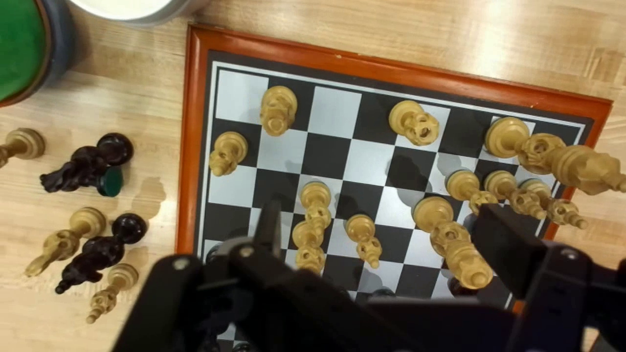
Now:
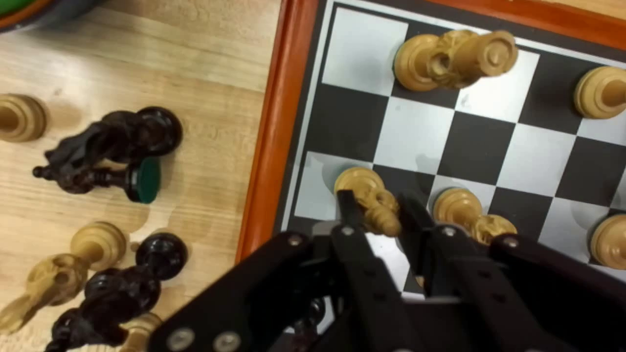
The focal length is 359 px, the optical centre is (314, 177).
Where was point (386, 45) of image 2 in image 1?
[255, 92]
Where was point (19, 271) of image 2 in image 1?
[39, 239]
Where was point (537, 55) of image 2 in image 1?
[360, 94]
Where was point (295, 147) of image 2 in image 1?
[203, 159]
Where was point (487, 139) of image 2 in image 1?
[333, 149]
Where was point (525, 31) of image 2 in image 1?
[350, 79]
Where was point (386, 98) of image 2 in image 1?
[260, 125]
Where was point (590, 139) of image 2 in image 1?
[405, 148]
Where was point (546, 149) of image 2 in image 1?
[374, 155]
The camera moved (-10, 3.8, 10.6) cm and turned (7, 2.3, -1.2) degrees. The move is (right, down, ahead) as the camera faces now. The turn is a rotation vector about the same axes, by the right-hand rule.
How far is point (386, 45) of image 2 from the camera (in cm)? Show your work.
In image 1: (255, 92)
Lens distortion: small
With the camera's turn undone = (255, 92) rotated by (-7, -2.3, 1.2) degrees = (243, 135)
Parallax in x = 243 - 386 = -143 px
Pixels from centre = 243 - 314 = -71 px
Depth = (focal length * move right - pixels from centre * move ahead) / parallax = (359 * (-10) - (-71) * 10.6) / (-143) = (-3590 - (-752.6)) / (-143) = -2837.4 / (-143) = 19.8 cm
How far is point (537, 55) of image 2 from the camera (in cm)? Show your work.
In image 1: (360, 94)
Lens distortion: small
With the camera's turn undone = (360, 94) rotated by (-7, -2.3, 1.2) degrees = (346, 140)
Parallax in x = 346 - 537 = -191 px
Pixels from centre = 346 - 314 = 32 px
Depth = (focal length * move right - pixels from centre * move ahead) / parallax = (359 * (-10) - 32 * 10.6) / (-191) = (-3590 - 339.2) / (-191) = -3929.2 / (-191) = 20.6 cm
